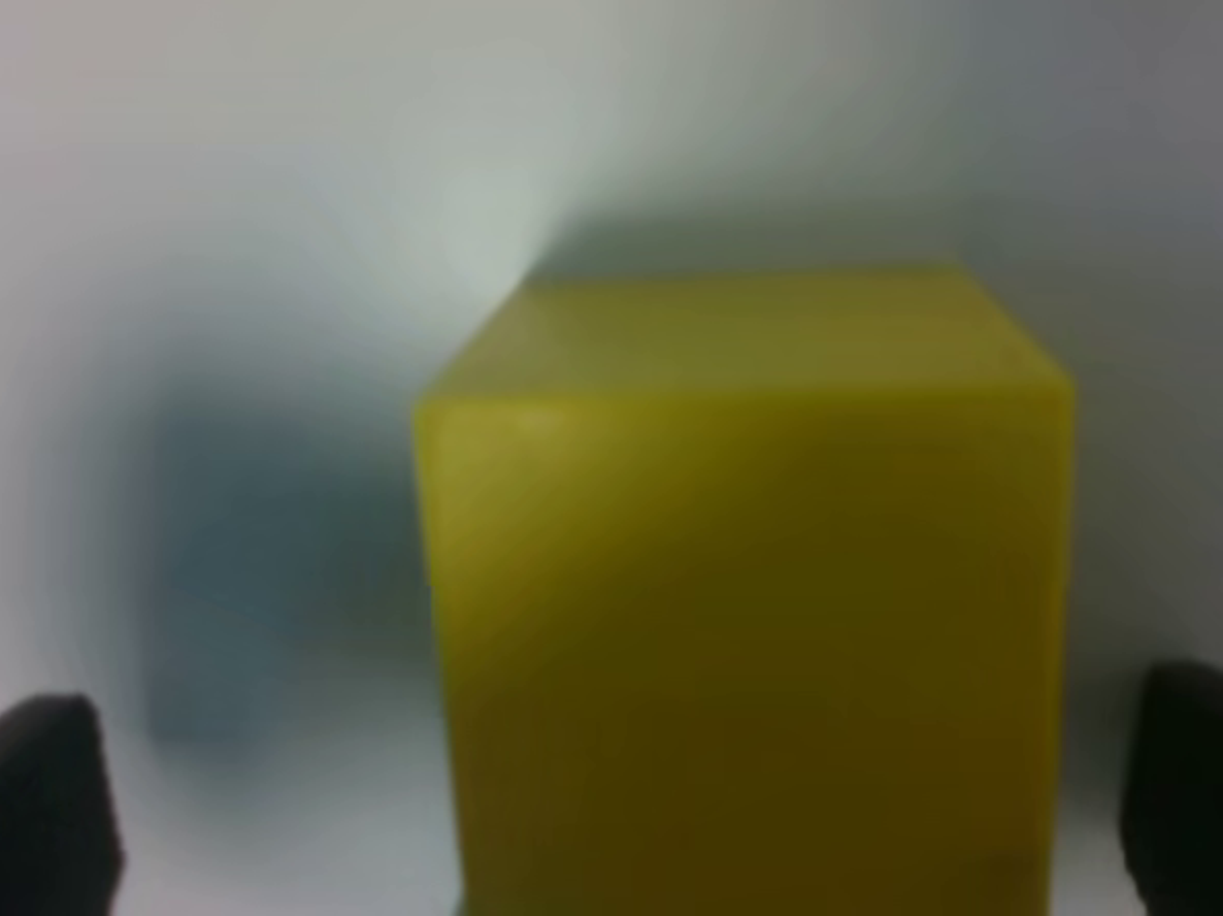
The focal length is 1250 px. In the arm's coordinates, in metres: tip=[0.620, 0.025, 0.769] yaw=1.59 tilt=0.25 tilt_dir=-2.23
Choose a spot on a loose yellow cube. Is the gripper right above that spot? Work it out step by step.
Loose yellow cube: at (749, 586)
Spot straight below the gripper: (593, 735)
Offset right in the picture ≈ 0.014 m
Offset up in the picture ≈ 0.024 m
Picture right, in the arm's axes = (cos(yaw), sin(yaw)) = (cos(1.59), sin(1.59)) = (-0.019, 1.000)
Picture up, in the arm's axes = (-sin(yaw), cos(yaw)) = (-1.000, -0.019)
Move = offset right × picture right + offset up × picture up = 0.014 × (-0.019, 1.000) + 0.024 × (-1.000, -0.019) = (-0.024, 0.014) m
Goal = tip + move = (0.620, 0.025) + (-0.024, 0.014) = (0.596, 0.039) m
Length of the move = √((-0.024)² + 0.014²) = 0.028 m
Lined up (within 0.02 m)? 0.028 ≥ 0.02, so no
